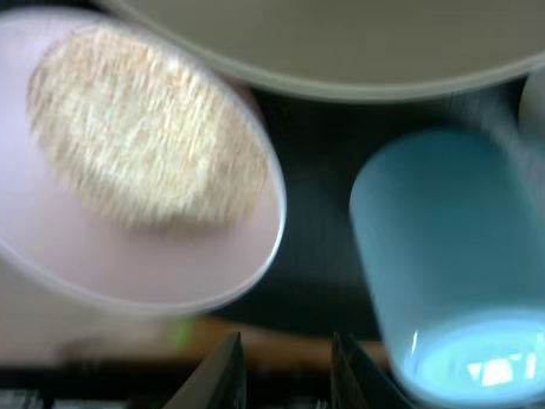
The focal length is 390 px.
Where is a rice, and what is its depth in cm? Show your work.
Location: (146, 135)
Endpoints: (31, 79), (259, 193)
Span in pixels = √((259 - 31)² + (193 - 79)²) = 255 px
Physical span ≈ 9.6 cm
Distance = focal length × physical span / span in pixels = 390 × 9.6 / 255 = 14.7 cm
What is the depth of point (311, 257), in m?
0.212
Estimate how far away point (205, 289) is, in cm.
17.0
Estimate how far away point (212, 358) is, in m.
0.078
